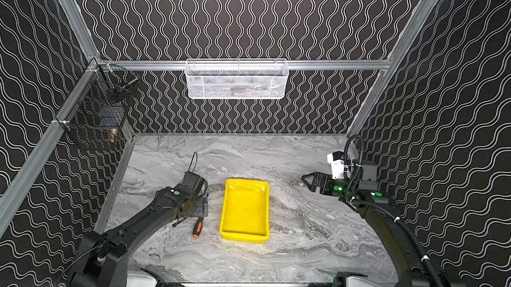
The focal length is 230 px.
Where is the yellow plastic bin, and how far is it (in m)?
(244, 216), 0.932 m
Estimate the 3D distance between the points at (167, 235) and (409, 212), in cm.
90.8
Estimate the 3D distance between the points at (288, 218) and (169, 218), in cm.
53.9
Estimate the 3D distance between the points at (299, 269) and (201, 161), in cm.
62.1
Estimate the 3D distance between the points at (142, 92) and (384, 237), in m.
1.057
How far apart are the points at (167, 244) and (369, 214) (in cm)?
67.3
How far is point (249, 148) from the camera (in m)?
1.169
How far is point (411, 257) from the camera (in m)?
0.444
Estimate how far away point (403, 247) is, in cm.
46.4
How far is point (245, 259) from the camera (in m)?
0.841
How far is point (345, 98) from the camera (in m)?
1.101
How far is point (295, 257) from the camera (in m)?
0.844
